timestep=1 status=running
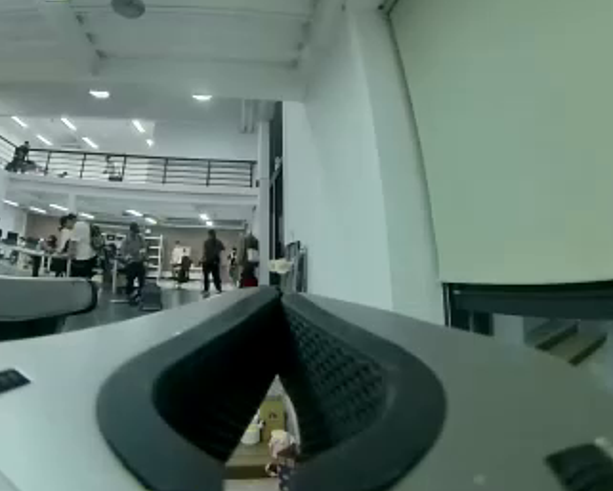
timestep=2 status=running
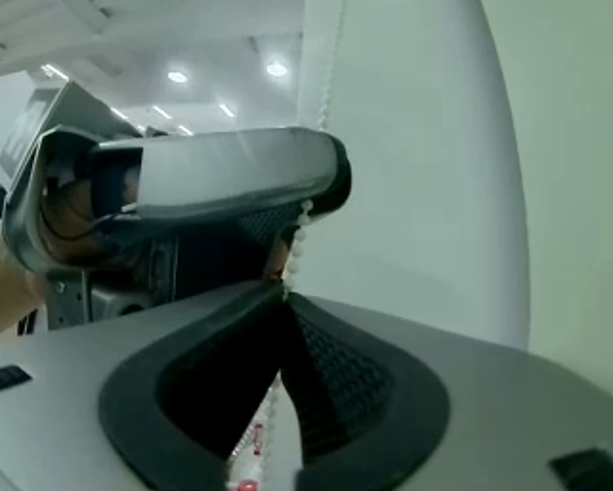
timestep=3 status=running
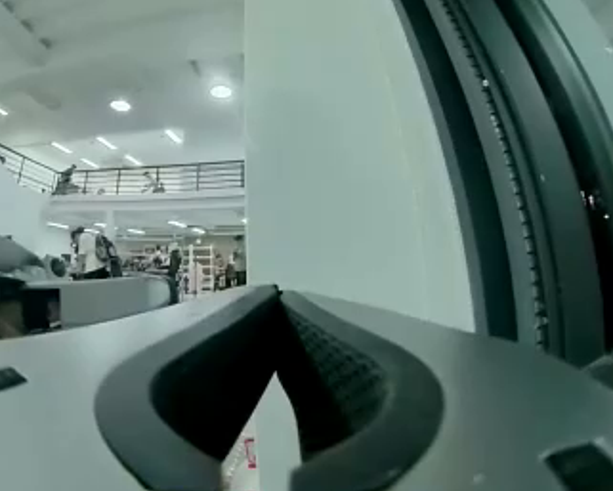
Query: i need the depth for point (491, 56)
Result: 0.3 m
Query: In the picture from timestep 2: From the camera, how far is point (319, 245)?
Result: 0.3 m
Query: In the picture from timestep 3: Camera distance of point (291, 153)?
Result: 0.3 m
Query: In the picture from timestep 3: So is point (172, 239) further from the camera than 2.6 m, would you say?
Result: Yes
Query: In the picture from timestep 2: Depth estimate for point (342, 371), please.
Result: 0.1 m
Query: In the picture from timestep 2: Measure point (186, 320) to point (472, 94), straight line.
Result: 0.3 m
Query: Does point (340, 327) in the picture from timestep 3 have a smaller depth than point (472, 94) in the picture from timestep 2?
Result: Yes
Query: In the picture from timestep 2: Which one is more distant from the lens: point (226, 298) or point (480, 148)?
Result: Point (480, 148)
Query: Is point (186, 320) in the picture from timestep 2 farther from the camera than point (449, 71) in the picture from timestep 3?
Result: No
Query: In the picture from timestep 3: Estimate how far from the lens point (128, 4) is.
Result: 1.1 m
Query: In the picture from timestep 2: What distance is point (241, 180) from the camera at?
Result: 0.1 m
